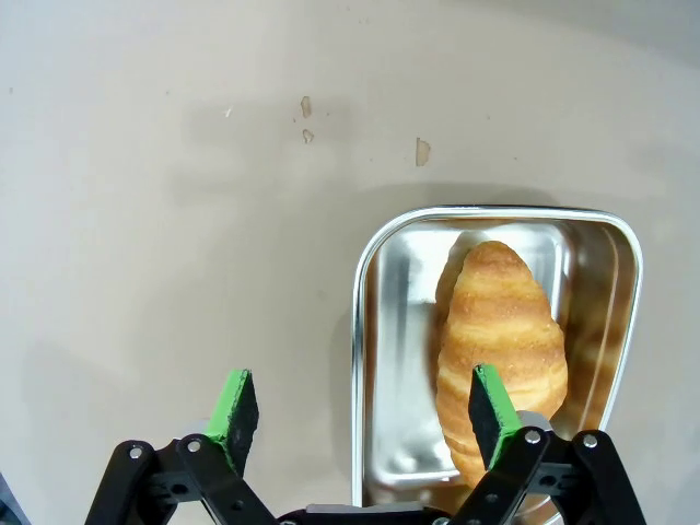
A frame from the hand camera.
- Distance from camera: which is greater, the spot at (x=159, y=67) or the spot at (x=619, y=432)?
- The spot at (x=619, y=432)
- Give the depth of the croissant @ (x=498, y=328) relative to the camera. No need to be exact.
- Around 16 centimetres
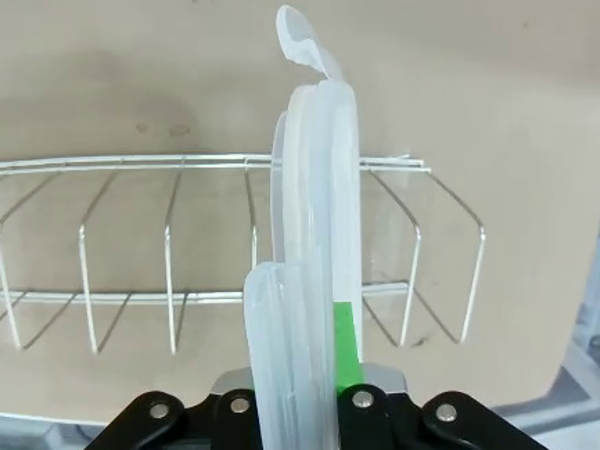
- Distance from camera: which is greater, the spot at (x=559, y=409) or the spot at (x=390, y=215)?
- The spot at (x=559, y=409)
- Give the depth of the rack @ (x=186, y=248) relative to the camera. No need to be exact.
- Around 31 centimetres
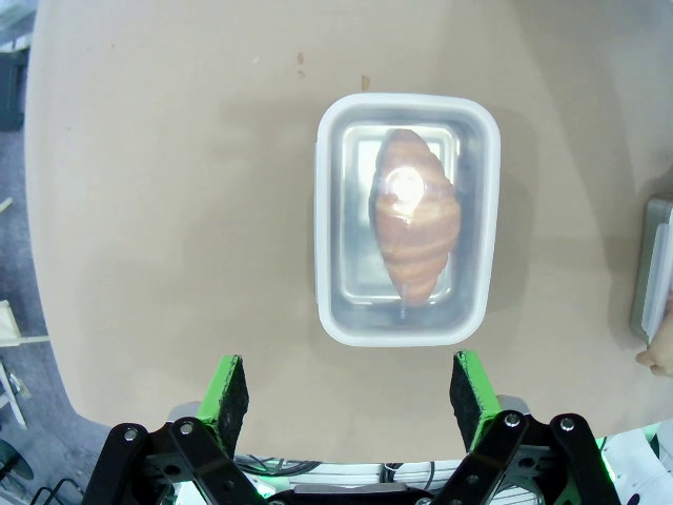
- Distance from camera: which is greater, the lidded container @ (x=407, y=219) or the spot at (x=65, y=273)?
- The spot at (x=65, y=273)
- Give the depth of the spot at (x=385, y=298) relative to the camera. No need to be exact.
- Around 35 centimetres
